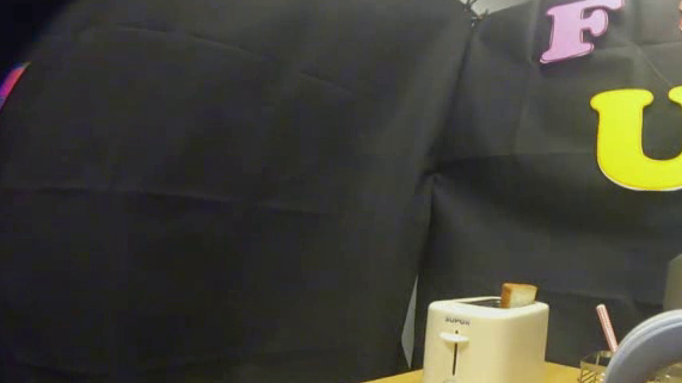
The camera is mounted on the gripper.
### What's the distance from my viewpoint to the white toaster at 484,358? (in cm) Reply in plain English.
39.3 centimeters.

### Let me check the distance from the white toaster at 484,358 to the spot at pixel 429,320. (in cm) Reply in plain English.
9.2 centimeters

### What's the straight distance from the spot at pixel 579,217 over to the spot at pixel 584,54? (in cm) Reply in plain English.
I'd say 55.3 centimeters.

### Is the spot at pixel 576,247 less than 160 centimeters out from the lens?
yes

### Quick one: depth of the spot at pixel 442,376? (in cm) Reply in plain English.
The depth is 41.9 centimeters.

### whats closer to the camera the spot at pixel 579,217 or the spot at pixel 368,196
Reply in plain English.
The spot at pixel 579,217, I think.

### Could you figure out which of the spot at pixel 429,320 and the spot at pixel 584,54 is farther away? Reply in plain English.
The more distant is the spot at pixel 584,54.

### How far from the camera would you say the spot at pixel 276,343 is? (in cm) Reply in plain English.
Close to 81.8 centimeters.

